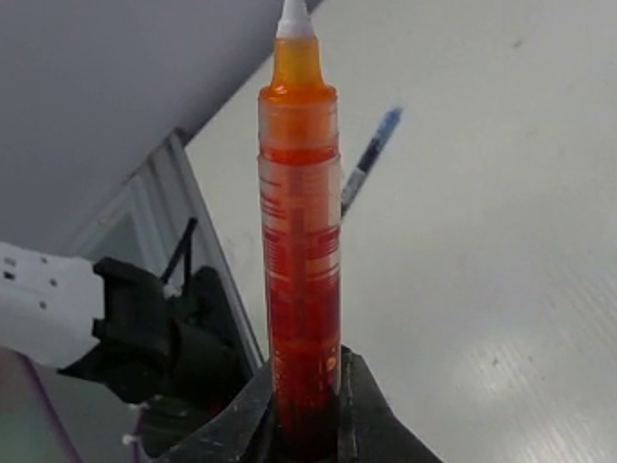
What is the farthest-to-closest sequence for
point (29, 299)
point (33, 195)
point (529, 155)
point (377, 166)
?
point (33, 195), point (377, 166), point (529, 155), point (29, 299)

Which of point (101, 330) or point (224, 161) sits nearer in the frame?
point (101, 330)

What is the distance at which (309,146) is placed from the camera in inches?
3.24

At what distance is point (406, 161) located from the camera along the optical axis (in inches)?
22.01

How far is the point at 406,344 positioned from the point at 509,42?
0.241 meters

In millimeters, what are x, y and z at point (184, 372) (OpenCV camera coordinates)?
(-95, 109, 546)

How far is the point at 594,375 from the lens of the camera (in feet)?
1.320

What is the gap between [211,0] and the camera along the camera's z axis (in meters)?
0.704

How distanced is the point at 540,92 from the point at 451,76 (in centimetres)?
8.2

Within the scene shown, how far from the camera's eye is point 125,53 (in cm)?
71.1

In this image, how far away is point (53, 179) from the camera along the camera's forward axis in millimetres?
784

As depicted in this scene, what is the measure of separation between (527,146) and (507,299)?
0.112 m

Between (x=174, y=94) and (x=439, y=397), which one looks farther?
(x=174, y=94)

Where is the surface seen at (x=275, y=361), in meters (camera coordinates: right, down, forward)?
(-0.005, 0.018, 0.100)

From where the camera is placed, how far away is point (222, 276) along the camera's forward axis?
65.0 centimetres

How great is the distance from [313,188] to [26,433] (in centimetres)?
78.2

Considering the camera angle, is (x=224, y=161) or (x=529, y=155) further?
(x=224, y=161)

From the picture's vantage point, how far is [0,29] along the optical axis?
65.5 cm

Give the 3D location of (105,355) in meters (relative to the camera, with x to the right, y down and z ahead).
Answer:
(-0.140, 0.086, 0.490)

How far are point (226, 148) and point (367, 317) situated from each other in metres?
0.275

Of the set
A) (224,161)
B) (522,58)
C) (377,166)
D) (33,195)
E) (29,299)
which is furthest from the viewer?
(33,195)

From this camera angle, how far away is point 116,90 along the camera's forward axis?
0.735m

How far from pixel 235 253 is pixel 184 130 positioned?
0.203 metres
